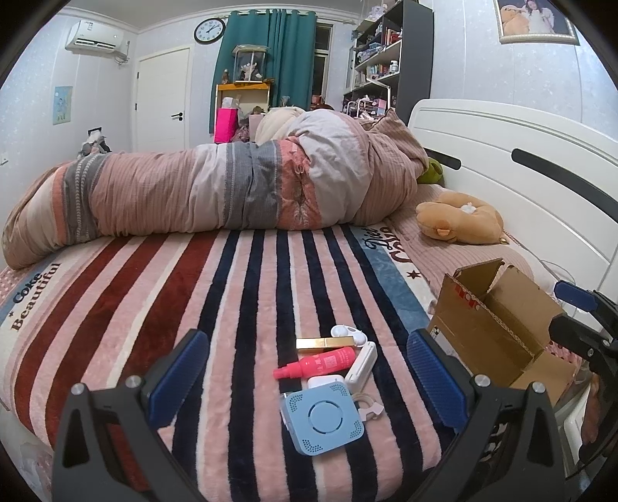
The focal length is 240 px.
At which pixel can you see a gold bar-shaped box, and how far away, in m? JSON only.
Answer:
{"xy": [323, 344], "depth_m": 0.343}

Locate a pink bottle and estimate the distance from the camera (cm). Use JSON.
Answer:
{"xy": [319, 365], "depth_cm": 30.3}

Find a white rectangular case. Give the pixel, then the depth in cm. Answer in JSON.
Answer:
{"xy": [361, 363], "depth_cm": 30.0}

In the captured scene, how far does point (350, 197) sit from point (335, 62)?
2813mm

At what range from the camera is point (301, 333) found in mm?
379

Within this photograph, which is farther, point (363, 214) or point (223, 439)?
point (363, 214)

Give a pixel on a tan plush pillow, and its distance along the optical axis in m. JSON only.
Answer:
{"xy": [460, 217], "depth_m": 0.529}

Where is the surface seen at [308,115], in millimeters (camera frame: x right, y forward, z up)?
(2, 665, 474)

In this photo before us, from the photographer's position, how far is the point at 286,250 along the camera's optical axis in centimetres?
60.6

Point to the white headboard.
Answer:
(522, 154)

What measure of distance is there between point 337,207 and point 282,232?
0.177 metres

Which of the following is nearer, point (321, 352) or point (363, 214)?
point (321, 352)

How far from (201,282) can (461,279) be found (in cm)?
47.4

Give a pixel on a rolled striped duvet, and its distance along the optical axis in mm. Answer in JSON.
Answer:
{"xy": [216, 189], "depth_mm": 560}

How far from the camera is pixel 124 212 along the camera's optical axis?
0.493 metres

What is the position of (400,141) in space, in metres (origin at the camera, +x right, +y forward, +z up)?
(0.309, 0.680, 0.401)

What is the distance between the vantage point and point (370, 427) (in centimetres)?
24.2

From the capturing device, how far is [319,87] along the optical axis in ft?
8.007

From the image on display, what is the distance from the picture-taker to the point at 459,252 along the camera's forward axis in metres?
0.492

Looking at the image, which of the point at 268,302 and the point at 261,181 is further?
the point at 261,181

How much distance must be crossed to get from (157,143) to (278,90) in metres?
1.738

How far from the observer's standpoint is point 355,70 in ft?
6.443

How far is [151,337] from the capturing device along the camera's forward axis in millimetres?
317
